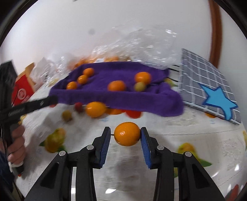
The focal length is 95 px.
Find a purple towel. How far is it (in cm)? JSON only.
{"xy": [117, 98], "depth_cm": 19.6}
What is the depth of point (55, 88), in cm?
24.5
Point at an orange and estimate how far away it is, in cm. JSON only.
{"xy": [127, 133], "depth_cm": 9.8}
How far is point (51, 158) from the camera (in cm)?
11.5
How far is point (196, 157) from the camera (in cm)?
10.8
